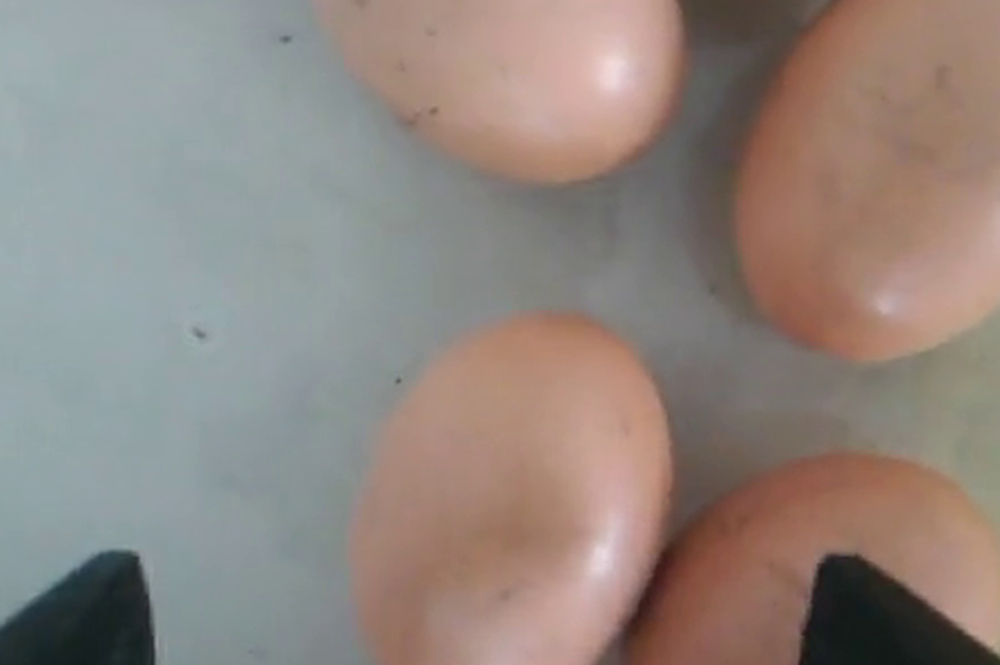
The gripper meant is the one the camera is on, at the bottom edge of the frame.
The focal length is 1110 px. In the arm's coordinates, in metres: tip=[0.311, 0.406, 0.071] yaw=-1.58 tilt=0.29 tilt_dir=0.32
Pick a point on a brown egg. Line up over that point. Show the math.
Brown egg: pixel (924, 157)
Going straight down, the gripper lands at: (496, 575)
Error right in the picture ~ 0.050 m
Error up in the picture ~ 0.053 m
Picture right, in the arm's axes = (cos(yaw), sin(yaw)) = (cos(-1.58), sin(-1.58)) = (-0.009, -1.000)
Picture up, in the arm's axes = (-sin(yaw), cos(yaw)) = (1.000, -0.009)
Move = error right * picture right + error up * picture up = 0.050 * (-0.009, -1.000) + 0.053 * (1.000, -0.009) = (0.053, -0.050) m
New position = tip + move = (0.311, 0.406) + (0.053, -0.050) = (0.364, 0.356) m
Length of the move = sqrt(0.053**2 + (-0.050)**2) = 0.073 m
Lined up before moving (within 0.02 m)? 0.073 >= 0.02, so no
